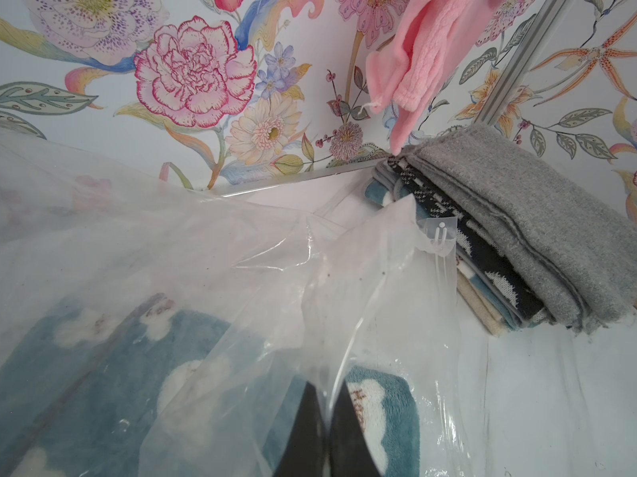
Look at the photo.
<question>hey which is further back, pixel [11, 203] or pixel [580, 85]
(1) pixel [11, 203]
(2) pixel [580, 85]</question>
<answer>(2) pixel [580, 85]</answer>
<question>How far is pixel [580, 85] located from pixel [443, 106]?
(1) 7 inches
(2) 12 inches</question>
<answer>(2) 12 inches</answer>
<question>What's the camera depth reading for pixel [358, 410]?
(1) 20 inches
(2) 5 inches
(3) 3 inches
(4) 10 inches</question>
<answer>(4) 10 inches</answer>
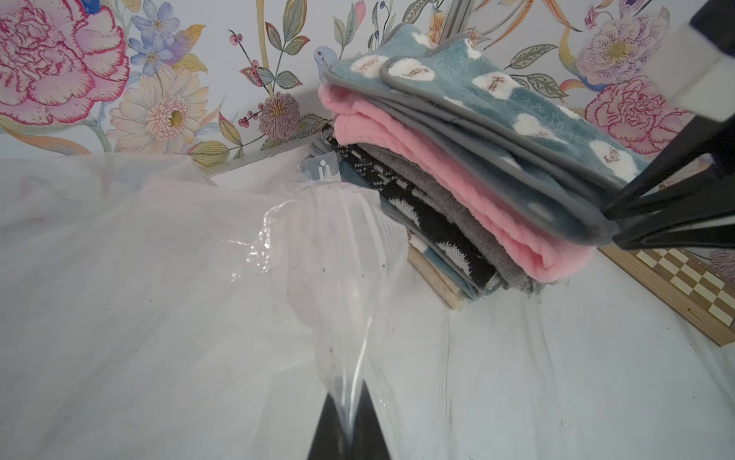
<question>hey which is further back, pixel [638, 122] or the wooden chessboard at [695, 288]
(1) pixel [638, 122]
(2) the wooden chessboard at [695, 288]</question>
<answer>(1) pixel [638, 122]</answer>
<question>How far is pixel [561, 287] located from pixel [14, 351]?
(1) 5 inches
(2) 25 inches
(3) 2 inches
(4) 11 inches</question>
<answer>(2) 25 inches</answer>
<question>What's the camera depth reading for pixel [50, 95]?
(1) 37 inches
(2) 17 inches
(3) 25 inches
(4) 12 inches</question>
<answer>(4) 12 inches</answer>
